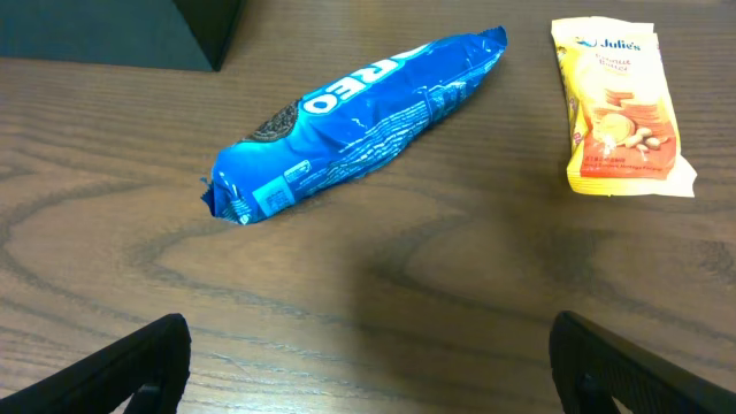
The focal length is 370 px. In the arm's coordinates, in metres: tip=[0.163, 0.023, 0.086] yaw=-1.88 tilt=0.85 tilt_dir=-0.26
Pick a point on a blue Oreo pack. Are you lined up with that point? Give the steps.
Blue Oreo pack: at (343, 130)
Where the gripper would land if it went straight down: (375, 356)
Offset right in the image ≈ -0.014 m
Offset up in the image ≈ 0.108 m
Image right, in the arm's axes = (cos(yaw), sin(yaw)) = (cos(-1.88), sin(-1.88)) = (-0.304, -0.953)
Image up, in the arm's axes = (-sin(yaw), cos(yaw)) = (0.953, -0.304)
Move = offset right · image right + offset up · image up = -0.014 · (-0.304, -0.953) + 0.108 · (0.953, -0.304) = (0.107, -0.019) m
Target = tip + move = (0.163, 0.023) + (0.107, -0.019) = (0.270, 0.004) m
Distance to move = √(0.107² + (-0.019)²) = 0.109 m
Lined up (within 0.02 m)? 0.109 ≥ 0.02, so no
